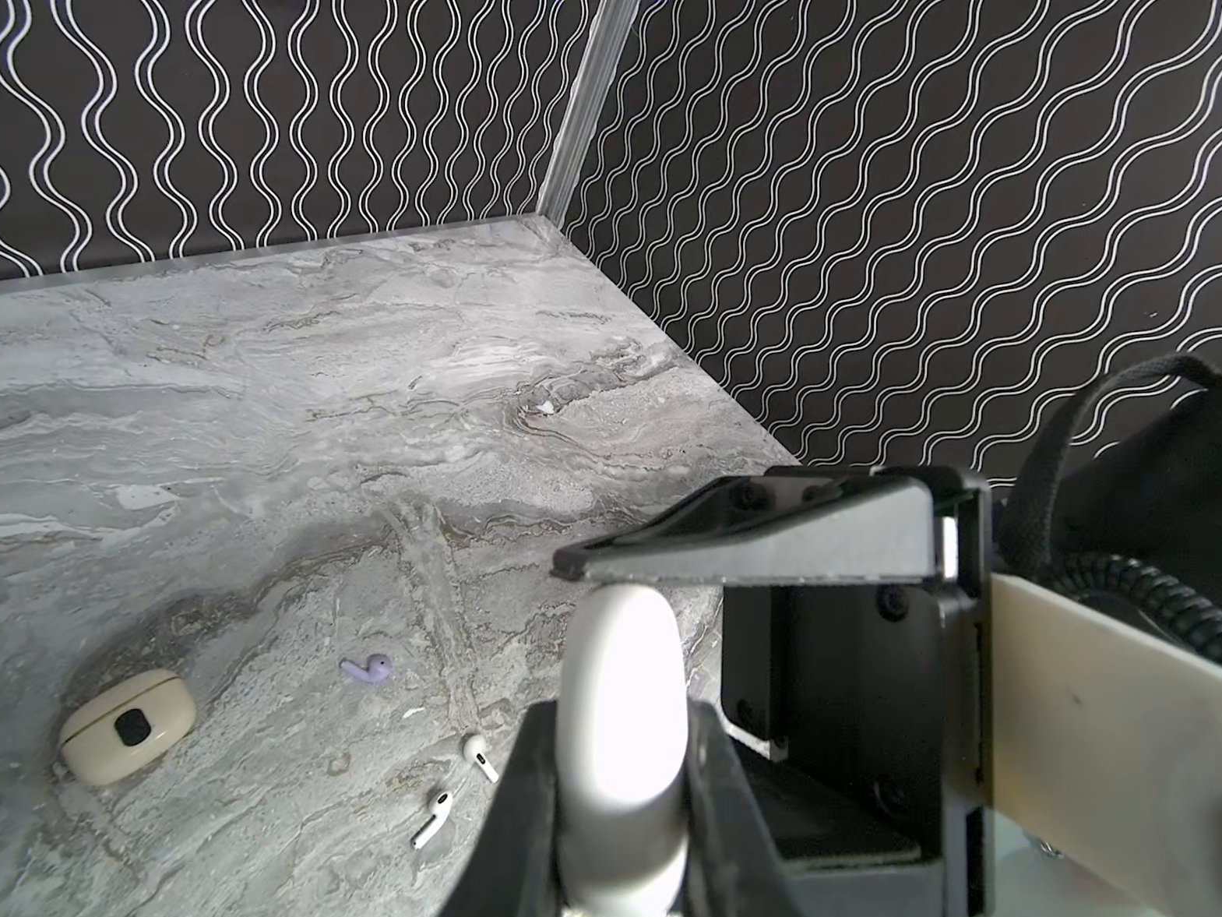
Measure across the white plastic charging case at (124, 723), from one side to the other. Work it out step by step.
Physical size ≈ 4.5 cm
Edges: (105, 691), (148, 763)
Apparent size = sqrt((148 - 105)^2 + (763 - 691)^2) = 84 px
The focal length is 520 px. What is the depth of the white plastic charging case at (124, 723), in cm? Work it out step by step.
Depth = focal length * physical size / apparent size = 520 * 4.5 / 84 = 27.9 cm
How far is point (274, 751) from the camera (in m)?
0.33
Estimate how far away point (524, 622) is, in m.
0.45
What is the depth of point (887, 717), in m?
0.13
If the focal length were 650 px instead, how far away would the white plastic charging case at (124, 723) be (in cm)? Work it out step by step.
Depth = focal length * physical size / apparent size = 650 * 4.5 / 84 = 34.8 cm
